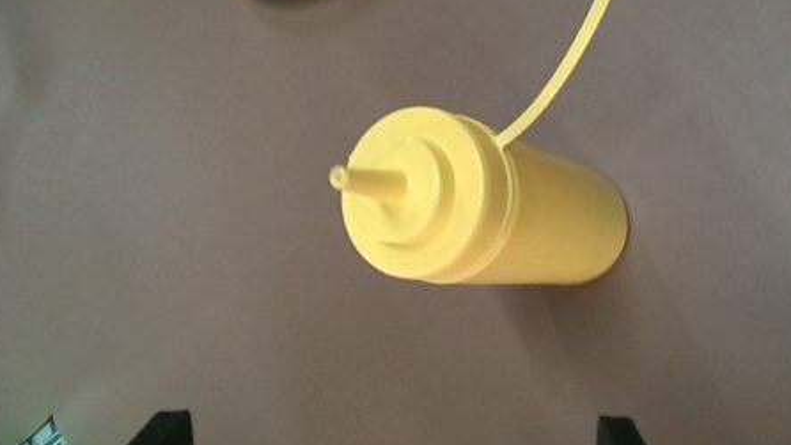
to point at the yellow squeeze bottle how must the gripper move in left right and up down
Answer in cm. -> Right by 1.3 cm, up by 4.5 cm
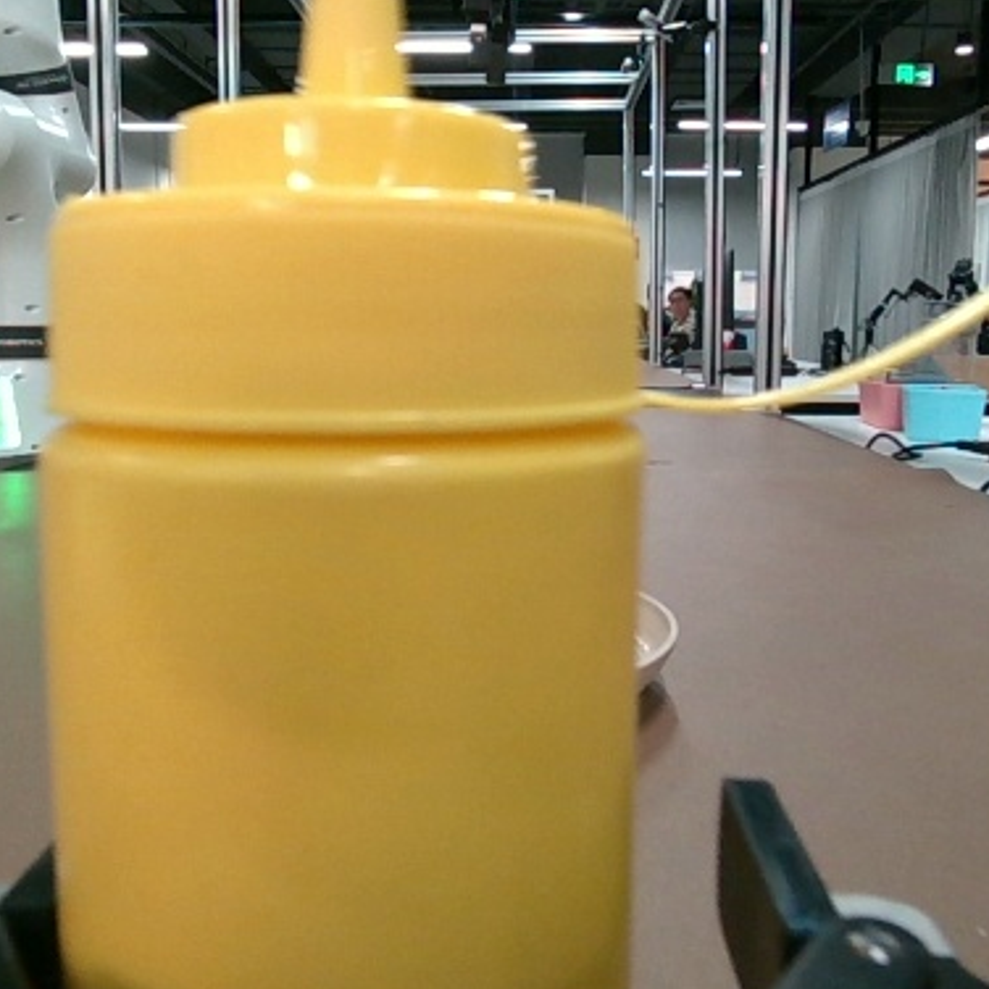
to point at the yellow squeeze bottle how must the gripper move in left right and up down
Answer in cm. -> Left by 0.4 cm, up by 6.6 cm
